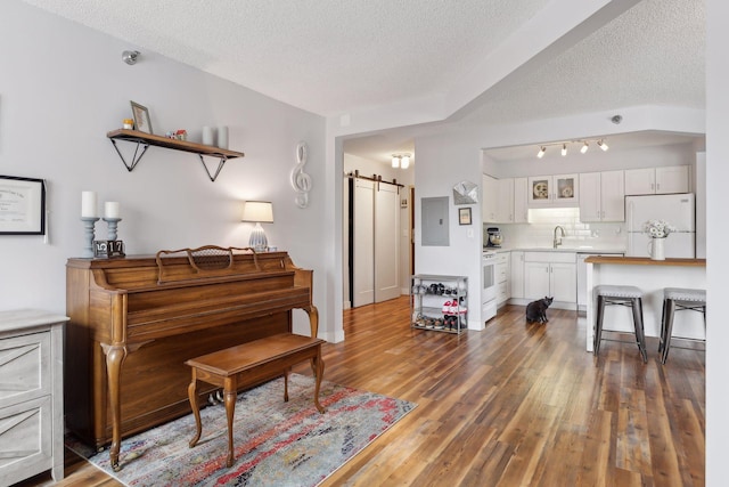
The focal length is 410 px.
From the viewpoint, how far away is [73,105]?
2543 millimetres

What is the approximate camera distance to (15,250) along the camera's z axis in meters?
2.31

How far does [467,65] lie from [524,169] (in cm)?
436

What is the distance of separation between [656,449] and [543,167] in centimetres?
543

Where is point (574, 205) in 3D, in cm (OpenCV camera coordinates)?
(338, -61, 662)

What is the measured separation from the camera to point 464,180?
5.29m

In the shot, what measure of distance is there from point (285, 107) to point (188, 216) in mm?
1548

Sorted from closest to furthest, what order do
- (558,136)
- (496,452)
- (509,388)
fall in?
(496,452) < (509,388) < (558,136)

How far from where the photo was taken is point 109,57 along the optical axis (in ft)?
8.93

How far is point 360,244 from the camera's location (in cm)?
684

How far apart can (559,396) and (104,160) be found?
3.58m

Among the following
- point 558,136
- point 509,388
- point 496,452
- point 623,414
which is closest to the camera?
point 496,452

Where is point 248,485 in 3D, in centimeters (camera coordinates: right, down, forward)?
(-56, 117, 199)

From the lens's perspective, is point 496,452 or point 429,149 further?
point 429,149

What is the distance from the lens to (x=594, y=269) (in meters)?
4.36

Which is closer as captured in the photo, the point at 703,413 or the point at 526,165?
the point at 703,413

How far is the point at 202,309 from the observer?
2529mm

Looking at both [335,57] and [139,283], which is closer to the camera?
[139,283]

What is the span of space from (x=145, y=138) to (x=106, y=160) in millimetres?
282

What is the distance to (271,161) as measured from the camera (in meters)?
3.93

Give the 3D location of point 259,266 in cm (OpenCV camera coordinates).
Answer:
(-82, 18, 319)

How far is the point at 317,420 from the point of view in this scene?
2670mm

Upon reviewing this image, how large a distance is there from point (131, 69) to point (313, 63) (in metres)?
1.28
